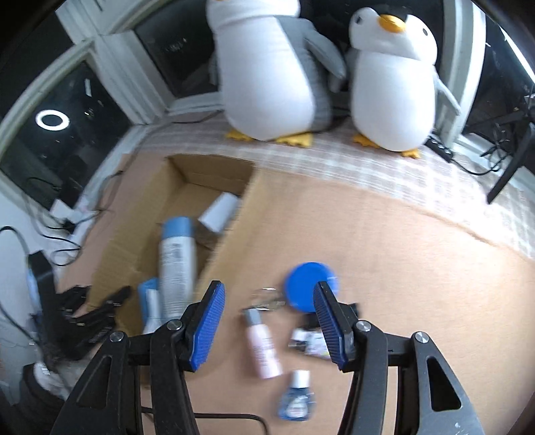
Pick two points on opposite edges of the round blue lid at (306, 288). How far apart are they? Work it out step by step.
True size ≈ 5.1 cm
Endpoints: (289, 303), (330, 269)
Size in pixels = √((330 - 289)² + (303 - 269)²) = 53 px
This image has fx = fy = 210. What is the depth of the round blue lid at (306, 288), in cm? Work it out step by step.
Distance from the camera = focal length × true size / size in pixels = 210 × 5.1 / 53 = 20.2 cm
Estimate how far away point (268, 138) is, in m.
0.30
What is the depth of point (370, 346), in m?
0.06
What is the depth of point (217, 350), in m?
0.19
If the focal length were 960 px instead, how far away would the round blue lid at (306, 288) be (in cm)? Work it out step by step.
Distance from the camera = focal length × true size / size in pixels = 960 × 5.1 / 53 = 92.4 cm
